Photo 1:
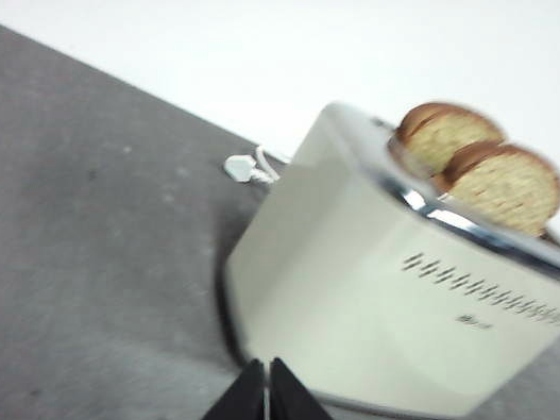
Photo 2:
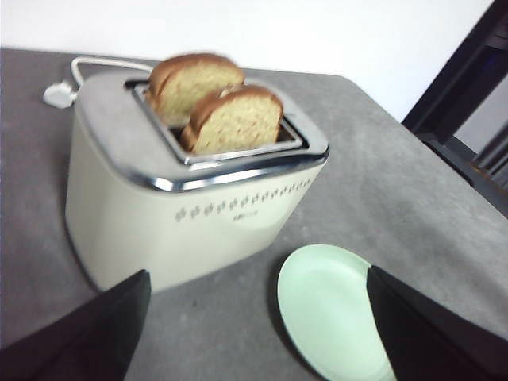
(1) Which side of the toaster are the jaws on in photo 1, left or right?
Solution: left
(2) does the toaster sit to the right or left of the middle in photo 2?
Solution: left
